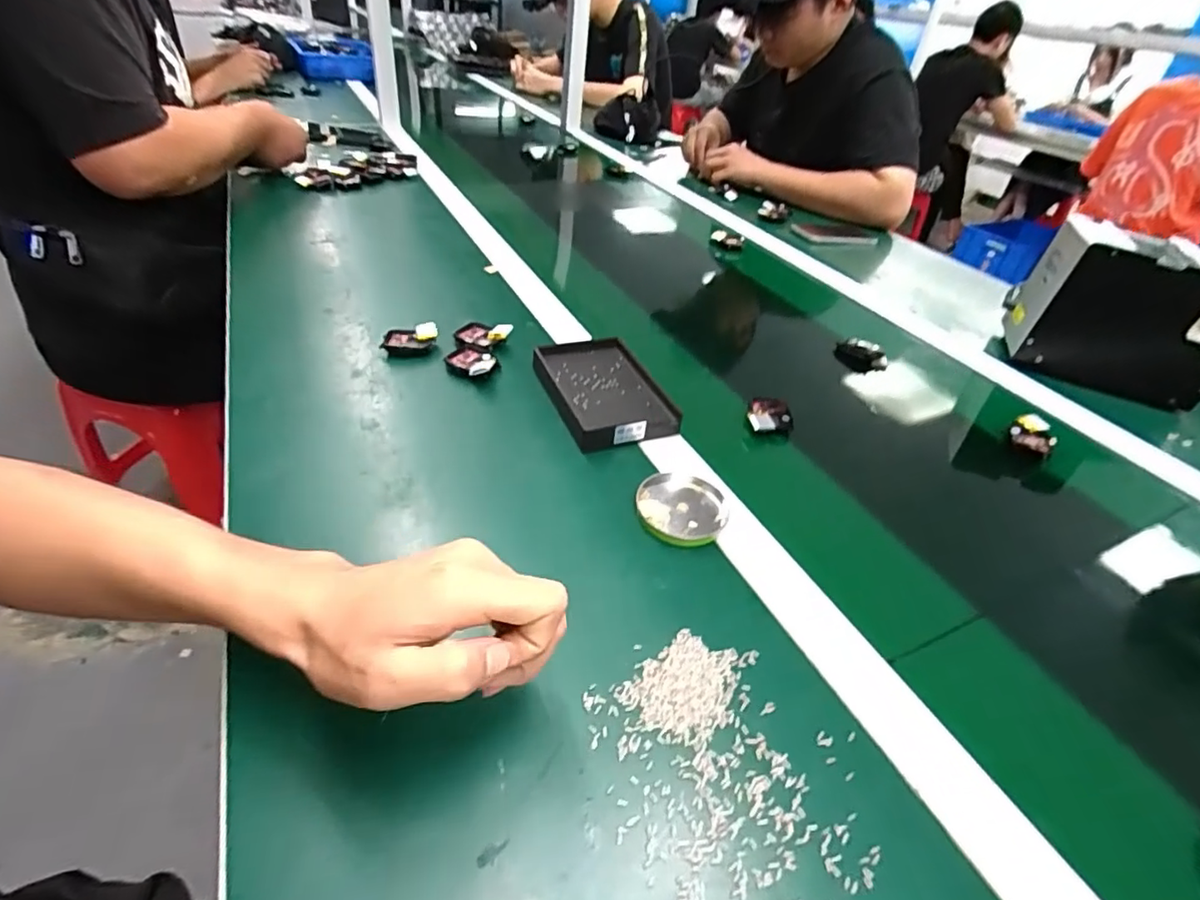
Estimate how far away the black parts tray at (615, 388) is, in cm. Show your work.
Edges: (534, 350), (679, 431)
True size ~ 14.9 cm
Apparent size = sqrt((679 - 534)**2 + (431 - 350)**2) = 166 px
Focal length ~ 570 px
Depth = focal length * true size / apparent size = 570 * 14.9 / 166 = 51.2 cm
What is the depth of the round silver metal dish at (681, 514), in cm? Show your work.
Edges: (635, 507), (728, 507)
True size ~ 6.8 cm
Apparent size = 728 - 635 = 93 px
Depth = focal length * true size / apparent size = 570 * 6.8 / 93 = 41.7 cm
